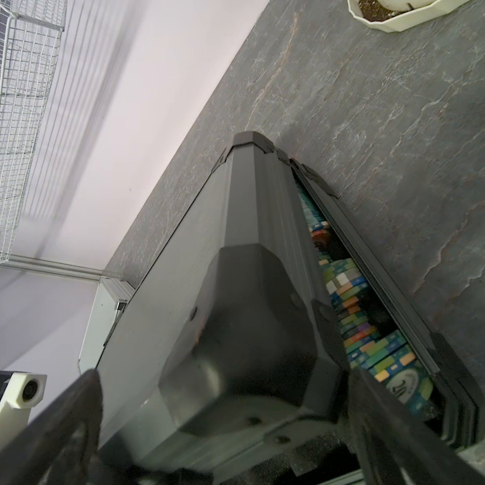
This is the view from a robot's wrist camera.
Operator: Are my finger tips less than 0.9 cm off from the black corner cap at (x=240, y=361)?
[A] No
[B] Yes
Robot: [A]
